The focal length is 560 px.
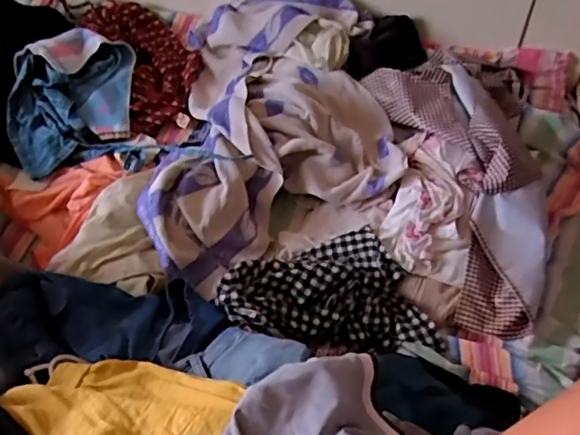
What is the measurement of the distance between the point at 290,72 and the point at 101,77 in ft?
1.291

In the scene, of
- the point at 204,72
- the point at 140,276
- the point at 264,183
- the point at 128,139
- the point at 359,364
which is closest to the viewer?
the point at 359,364

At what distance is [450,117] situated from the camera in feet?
3.442

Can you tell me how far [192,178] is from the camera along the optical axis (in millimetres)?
935

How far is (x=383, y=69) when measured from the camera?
1112 mm

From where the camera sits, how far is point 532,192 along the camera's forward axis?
3.066 feet

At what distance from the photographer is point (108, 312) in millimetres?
762

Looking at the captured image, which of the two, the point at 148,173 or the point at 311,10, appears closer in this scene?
the point at 148,173

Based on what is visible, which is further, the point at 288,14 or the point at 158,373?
the point at 288,14

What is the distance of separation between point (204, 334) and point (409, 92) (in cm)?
61.9

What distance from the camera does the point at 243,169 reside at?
0.958 metres

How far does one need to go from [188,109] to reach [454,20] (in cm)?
62.3

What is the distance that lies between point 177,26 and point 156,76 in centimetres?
19.1

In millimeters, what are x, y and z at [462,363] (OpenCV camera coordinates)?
(253, 214, 834)

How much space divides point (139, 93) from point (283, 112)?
335 mm

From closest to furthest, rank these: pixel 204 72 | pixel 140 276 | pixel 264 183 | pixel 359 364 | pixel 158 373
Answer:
1. pixel 359 364
2. pixel 158 373
3. pixel 140 276
4. pixel 264 183
5. pixel 204 72

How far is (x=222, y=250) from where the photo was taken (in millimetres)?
921

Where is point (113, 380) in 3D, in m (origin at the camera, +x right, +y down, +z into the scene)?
(-0.210, 0.193, 0.657)

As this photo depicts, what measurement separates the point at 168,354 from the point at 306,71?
66.3 centimetres

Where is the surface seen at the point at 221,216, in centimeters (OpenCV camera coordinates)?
(-11.4, -0.2, 91.9)

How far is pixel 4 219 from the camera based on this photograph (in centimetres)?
102.9

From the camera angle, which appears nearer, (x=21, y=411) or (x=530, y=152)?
(x=21, y=411)

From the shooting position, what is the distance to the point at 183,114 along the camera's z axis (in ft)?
3.734
